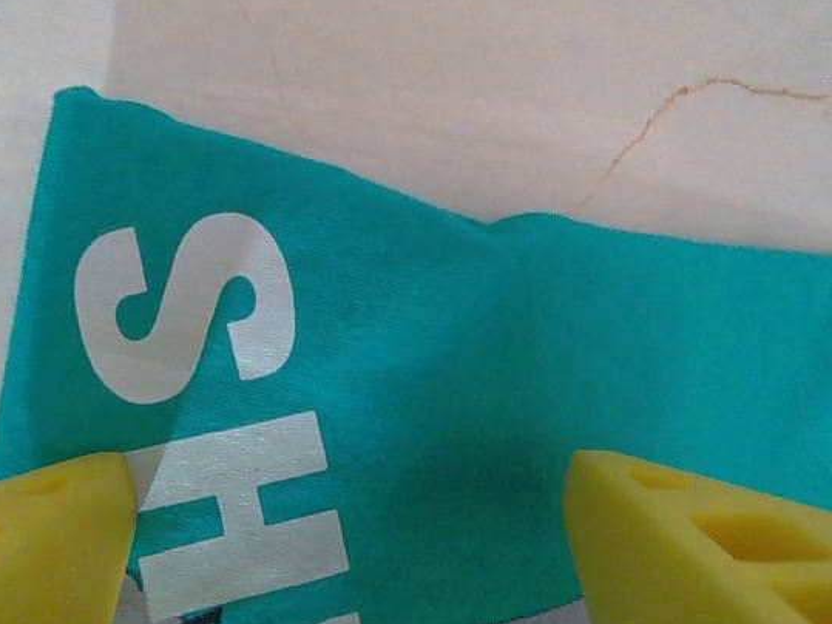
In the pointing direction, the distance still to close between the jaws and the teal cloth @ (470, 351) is 24 mm.
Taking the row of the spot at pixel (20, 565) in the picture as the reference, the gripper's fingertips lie above it.
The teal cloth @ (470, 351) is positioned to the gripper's right.
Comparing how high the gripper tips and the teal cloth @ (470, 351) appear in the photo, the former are lower.
